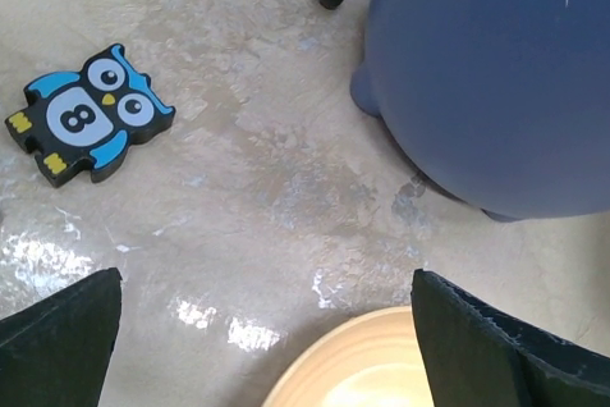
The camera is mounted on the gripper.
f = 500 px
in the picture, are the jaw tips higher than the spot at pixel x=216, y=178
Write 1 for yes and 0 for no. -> 0
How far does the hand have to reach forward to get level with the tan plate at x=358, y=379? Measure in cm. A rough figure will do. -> 2 centimeters
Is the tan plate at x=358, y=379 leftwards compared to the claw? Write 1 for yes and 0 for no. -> 0
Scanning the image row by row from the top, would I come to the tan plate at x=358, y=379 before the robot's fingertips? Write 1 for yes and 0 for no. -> 0
